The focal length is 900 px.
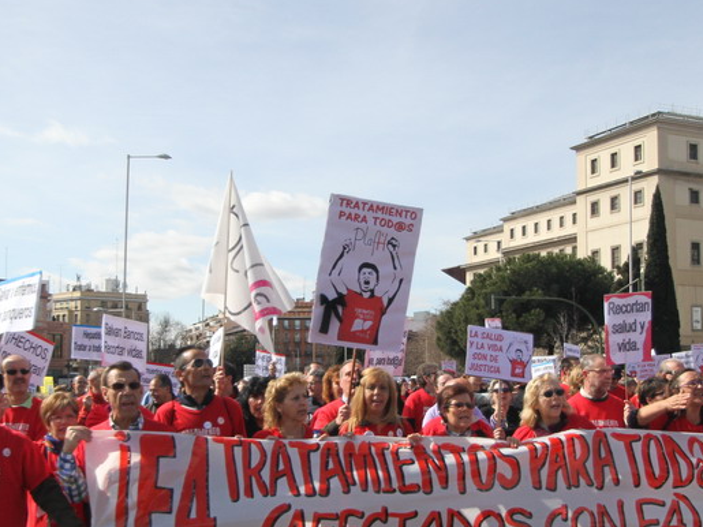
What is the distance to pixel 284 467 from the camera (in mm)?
5108

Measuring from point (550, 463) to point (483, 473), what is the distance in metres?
0.43

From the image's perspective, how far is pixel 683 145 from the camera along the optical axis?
80.5 m

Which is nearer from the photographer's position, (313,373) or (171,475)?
(171,475)

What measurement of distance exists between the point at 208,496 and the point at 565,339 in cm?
5580

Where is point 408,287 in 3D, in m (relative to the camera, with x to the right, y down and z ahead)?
(0.51, 0.22, 8.11)

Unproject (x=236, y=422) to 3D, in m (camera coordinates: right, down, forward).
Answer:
(-0.78, 1.08, 6.04)

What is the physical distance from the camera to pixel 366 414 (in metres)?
5.58

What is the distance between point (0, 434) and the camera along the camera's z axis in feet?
14.8

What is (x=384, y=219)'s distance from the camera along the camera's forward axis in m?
8.08

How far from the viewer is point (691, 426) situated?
5.94 meters

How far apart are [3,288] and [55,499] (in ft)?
17.7

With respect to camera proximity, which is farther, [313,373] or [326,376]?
[313,373]

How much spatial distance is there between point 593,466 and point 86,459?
2.97 metres

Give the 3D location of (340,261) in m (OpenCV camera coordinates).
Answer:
(-0.10, -0.01, 7.88)

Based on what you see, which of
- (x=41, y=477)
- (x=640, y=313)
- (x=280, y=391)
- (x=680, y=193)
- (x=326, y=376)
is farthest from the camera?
(x=680, y=193)

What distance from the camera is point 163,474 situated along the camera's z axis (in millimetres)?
4903

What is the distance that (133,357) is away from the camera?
12698mm

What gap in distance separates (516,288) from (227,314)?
5194 cm

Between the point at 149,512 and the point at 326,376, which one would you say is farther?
the point at 326,376

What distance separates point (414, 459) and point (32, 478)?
2120 mm

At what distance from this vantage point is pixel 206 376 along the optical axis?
5.94 meters

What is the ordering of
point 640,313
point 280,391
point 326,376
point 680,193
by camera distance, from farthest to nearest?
point 680,193 > point 640,313 > point 326,376 > point 280,391
